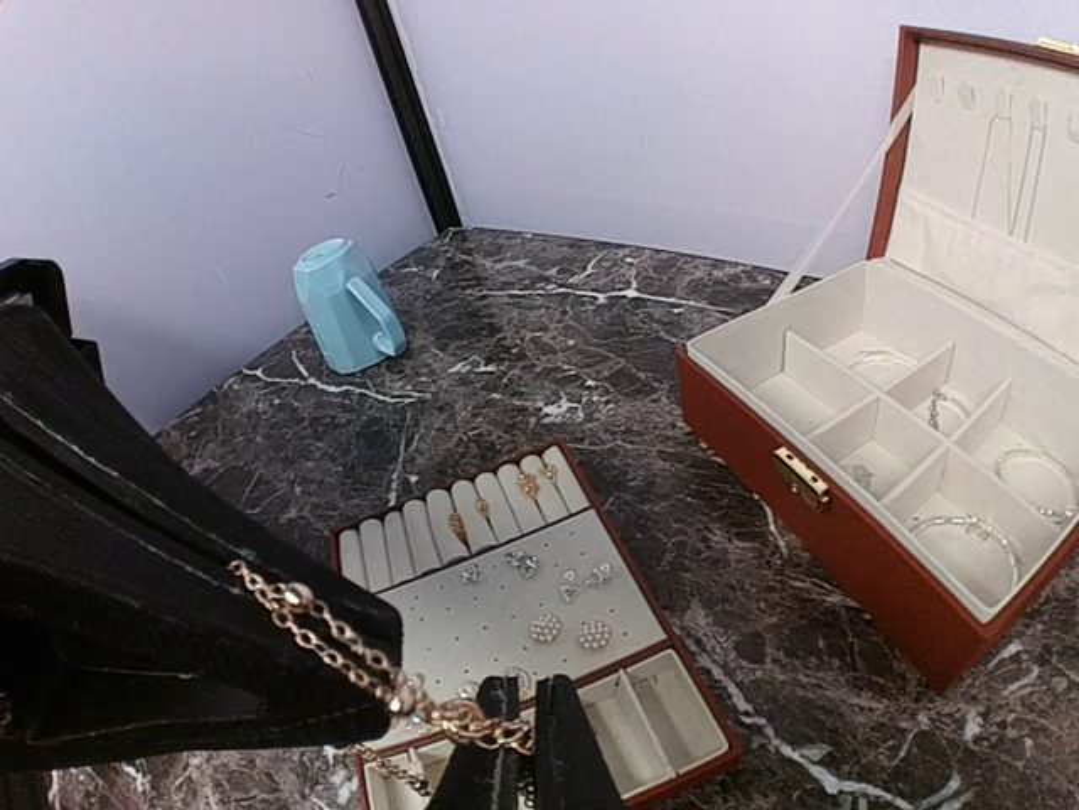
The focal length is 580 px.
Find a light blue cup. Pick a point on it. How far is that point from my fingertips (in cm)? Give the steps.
Where the fingertips would meet: pixel (526, 700), depth ≈ 9.4 cm
Light blue cup: pixel (346, 304), depth ≈ 49.1 cm
Ahead = object depth - fingertip depth = 49.1 - 9.4 = 39.7 cm
Right of the fingertips ≈ -15.7 cm
Down from the fingertips ≈ -14.2 cm
Total distance = sqrt(ahead^2 + right^2 + down^2) = sqrt(39.7^2 + (-15.7)^2 + (-14.2)^2) = 45.0 cm
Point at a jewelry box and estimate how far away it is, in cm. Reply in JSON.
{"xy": [508, 572], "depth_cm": 28.3}
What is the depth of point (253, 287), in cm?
64.5
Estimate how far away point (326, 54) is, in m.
0.62
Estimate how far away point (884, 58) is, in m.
0.32
